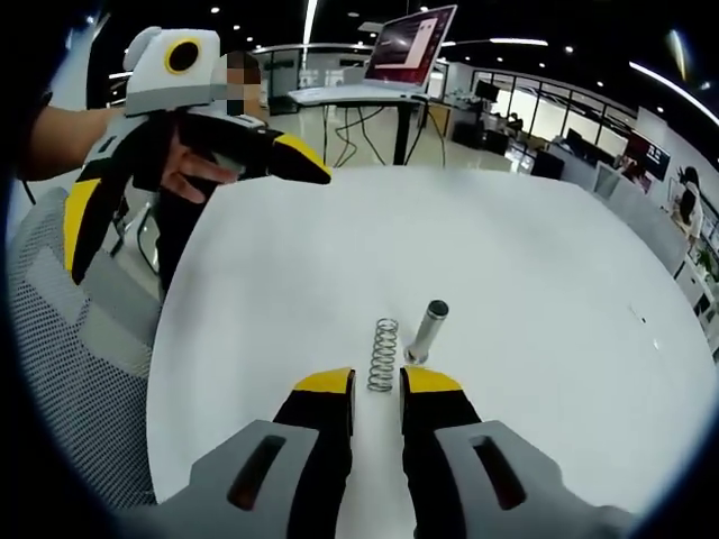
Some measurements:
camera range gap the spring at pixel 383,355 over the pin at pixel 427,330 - 31 mm
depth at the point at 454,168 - 483 mm
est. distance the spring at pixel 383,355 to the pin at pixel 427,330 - 46 mm
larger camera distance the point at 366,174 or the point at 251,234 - the point at 366,174
